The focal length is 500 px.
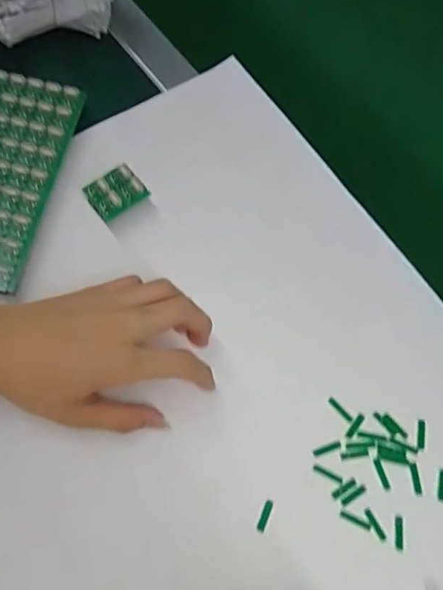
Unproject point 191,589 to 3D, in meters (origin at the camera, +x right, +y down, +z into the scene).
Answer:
(-0.028, 0.234, 0.397)

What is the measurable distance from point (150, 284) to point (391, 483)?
21.5 centimetres

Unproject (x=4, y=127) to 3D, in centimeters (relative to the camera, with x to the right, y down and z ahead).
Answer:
(-18.1, -13.9, 38.9)

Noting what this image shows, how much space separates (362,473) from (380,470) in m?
0.014

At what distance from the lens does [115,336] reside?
1.000 feet

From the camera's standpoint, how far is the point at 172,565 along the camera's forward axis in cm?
40.6

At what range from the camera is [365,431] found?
38.0 cm

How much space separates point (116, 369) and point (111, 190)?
6.08 inches

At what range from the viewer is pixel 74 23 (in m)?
0.435

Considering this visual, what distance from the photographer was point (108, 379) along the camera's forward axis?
306mm

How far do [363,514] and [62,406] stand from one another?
0.705 ft

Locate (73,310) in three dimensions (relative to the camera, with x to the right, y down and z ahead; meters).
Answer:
(-0.098, 0.010, 0.312)

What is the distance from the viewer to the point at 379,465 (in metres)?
0.375

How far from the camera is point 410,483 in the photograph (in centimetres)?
37.5

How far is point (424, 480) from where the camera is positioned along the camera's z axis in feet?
1.236

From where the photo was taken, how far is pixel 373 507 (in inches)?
14.29
